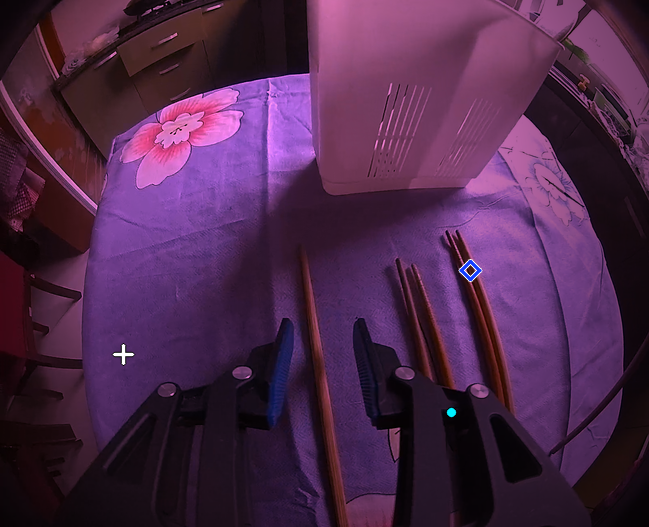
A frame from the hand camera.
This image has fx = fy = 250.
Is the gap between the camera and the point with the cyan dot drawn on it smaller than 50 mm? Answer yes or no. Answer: No
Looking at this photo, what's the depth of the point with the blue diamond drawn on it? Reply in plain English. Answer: Somewhere near 158 mm.
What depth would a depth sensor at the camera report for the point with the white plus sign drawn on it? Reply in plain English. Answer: Close to 133 mm.
